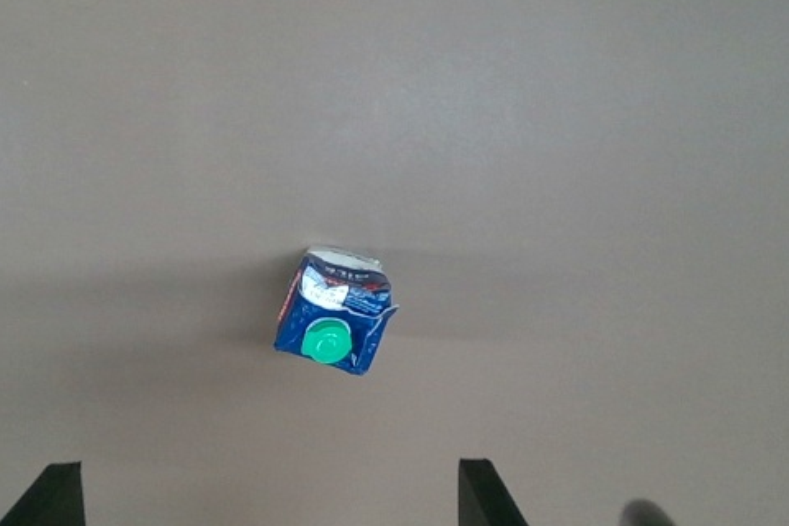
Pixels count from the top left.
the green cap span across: 0.034 m
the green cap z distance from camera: 0.444 m
